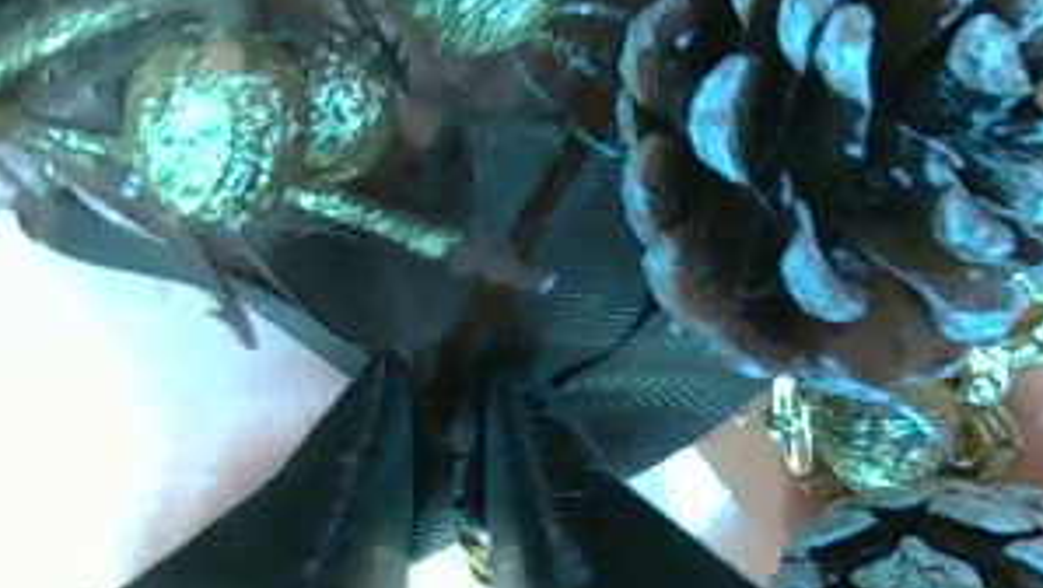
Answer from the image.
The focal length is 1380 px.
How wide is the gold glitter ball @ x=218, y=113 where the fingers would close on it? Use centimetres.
About 1.3 cm
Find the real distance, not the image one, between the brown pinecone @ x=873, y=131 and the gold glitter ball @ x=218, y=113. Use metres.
About 0.051 m
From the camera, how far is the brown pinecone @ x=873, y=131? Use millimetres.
About 108 mm
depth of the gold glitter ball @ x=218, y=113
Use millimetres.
About 101 mm
